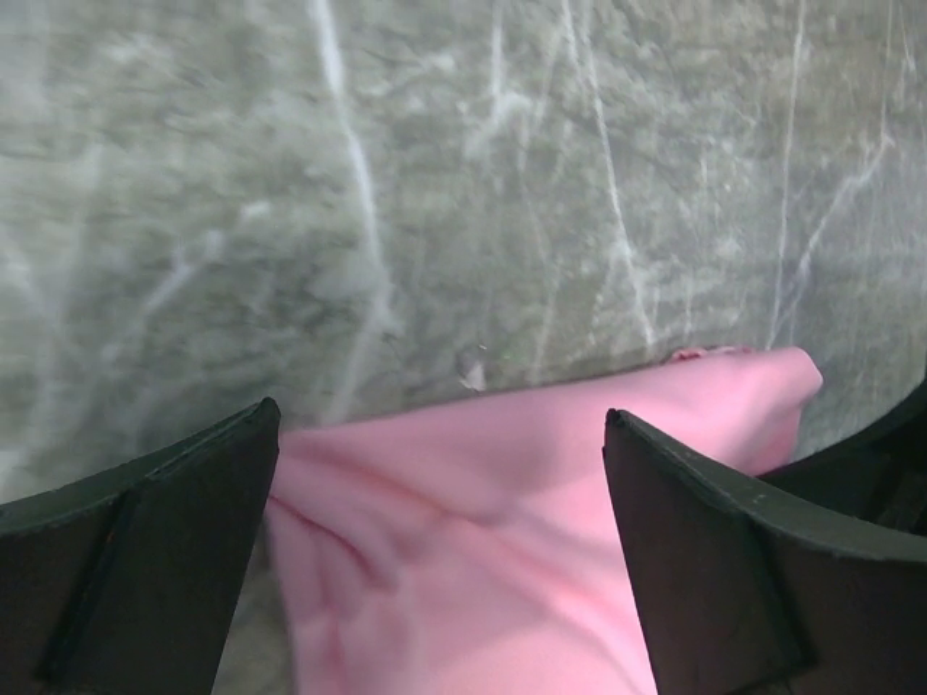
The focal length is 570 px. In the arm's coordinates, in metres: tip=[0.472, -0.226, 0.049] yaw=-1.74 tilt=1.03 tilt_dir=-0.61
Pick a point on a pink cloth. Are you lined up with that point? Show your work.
Pink cloth: pixel (445, 546)
Spot straight below the gripper: (384, 409)
Error right in the picture ≈ 0.021 m
Error up in the picture ≈ -0.046 m
Picture right, in the arm's axes = (cos(yaw), sin(yaw)) = (cos(-1.74), sin(-1.74)) = (-0.168, -0.986)
Picture up, in the arm's axes = (-sin(yaw), cos(yaw)) = (0.986, -0.168)
Move = error right × picture right + error up × picture up = 0.021 × (-0.168, -0.986) + (-0.046) × (0.986, -0.168) = (-0.049, -0.013) m
Target = tip + move = (0.472, -0.226) + (-0.049, -0.013) = (0.423, -0.239) m
Length of the move = √((-0.049)² + (-0.013)²) = 0.051 m
Lined up (within 0.02 m)? 0.051 ≥ 0.02, so no
